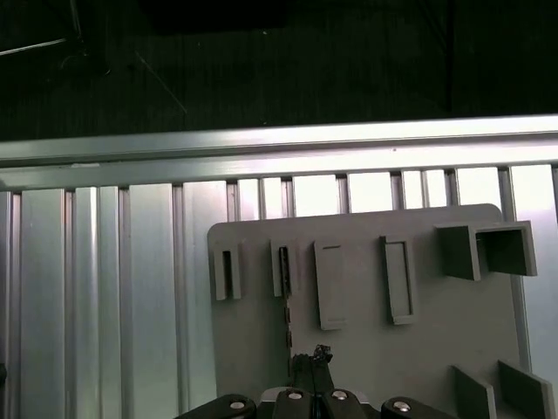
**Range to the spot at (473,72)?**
107.1cm

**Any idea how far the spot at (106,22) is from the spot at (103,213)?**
112.7cm

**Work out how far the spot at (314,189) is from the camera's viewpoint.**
24.9cm

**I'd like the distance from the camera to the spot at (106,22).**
109.2cm

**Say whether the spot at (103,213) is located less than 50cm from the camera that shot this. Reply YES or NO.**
YES

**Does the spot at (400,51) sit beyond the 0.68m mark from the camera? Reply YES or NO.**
YES

